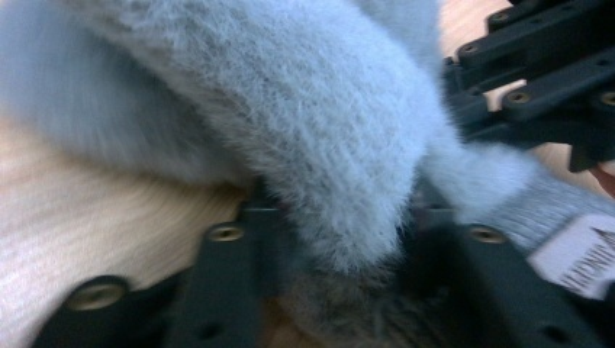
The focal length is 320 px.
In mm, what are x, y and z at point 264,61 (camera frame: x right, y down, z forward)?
(-10, -27, 75)

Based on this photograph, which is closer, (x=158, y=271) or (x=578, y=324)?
(x=578, y=324)

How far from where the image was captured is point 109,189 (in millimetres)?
98

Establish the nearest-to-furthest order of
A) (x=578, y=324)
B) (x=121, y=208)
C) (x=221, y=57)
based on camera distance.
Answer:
(x=578, y=324)
(x=221, y=57)
(x=121, y=208)

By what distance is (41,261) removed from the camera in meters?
0.084

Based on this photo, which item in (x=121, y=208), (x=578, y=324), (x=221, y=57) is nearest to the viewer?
(x=578, y=324)

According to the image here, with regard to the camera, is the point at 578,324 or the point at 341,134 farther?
the point at 341,134

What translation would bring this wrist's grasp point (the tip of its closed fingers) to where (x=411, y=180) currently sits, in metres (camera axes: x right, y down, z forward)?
(0.018, -0.006, -0.028)

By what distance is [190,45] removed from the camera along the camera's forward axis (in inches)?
2.95

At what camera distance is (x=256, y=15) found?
76 mm

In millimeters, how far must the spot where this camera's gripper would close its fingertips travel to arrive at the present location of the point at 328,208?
33

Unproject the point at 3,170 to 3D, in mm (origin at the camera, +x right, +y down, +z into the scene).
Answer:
(-88, -1, 90)

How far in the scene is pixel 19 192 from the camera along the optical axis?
0.292 ft

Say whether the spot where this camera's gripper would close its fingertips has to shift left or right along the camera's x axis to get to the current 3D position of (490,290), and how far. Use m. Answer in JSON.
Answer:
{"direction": "right", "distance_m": 0.022}

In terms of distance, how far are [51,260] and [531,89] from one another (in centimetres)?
13.7

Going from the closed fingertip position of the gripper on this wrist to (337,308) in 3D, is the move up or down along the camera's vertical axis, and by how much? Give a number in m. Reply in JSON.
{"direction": "down", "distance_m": 0.029}

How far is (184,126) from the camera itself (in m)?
0.092

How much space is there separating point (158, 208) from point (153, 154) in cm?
2.0

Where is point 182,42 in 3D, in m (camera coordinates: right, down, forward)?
(-0.030, -0.032, 0.075)

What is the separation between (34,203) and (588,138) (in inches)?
6.51

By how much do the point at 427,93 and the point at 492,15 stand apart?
0.060m

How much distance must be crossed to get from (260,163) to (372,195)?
0.099 ft

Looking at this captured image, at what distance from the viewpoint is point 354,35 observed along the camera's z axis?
83mm

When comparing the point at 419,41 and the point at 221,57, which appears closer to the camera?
the point at 221,57

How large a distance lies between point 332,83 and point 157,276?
74 mm

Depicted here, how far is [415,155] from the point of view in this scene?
0.282ft

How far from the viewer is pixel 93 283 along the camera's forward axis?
6.1 cm
